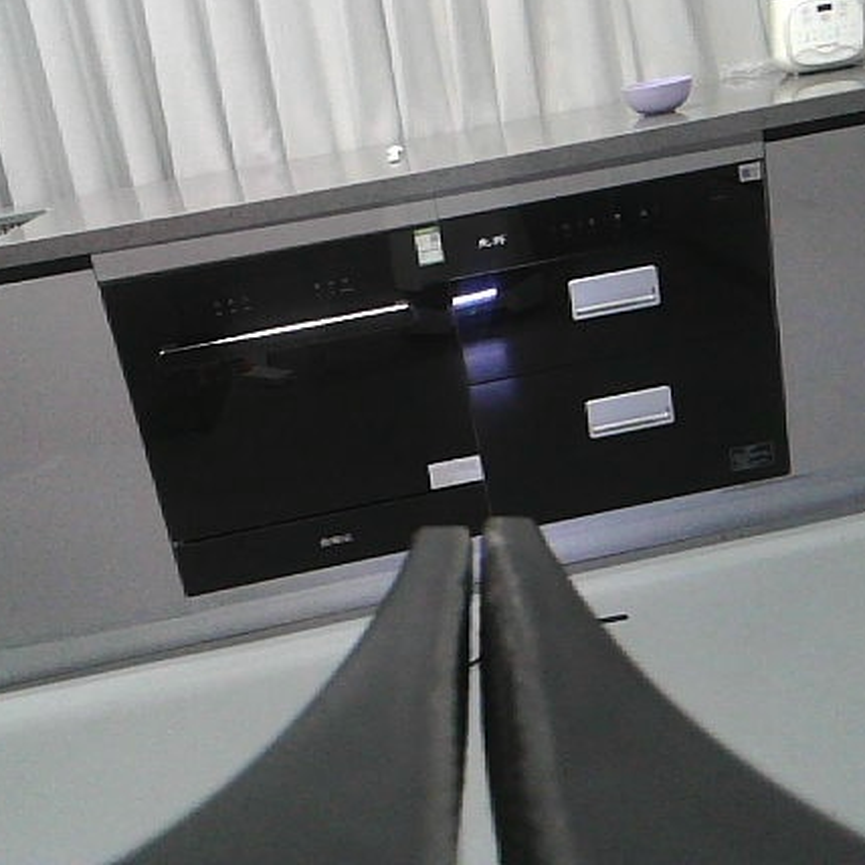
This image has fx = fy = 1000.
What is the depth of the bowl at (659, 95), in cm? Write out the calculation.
Real size: about 11.3 cm
Endpoints: (628, 101), (690, 90)
Size in pixels = sqrt((690 - 628)^2 + (101 - 90)^2) = 63 px
Depth = focal length * real size / size in pixels = 1000 * 11.3 / 63 = 179.4 cm
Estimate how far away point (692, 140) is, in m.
1.721
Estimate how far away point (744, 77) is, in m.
2.264
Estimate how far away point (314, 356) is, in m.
1.758
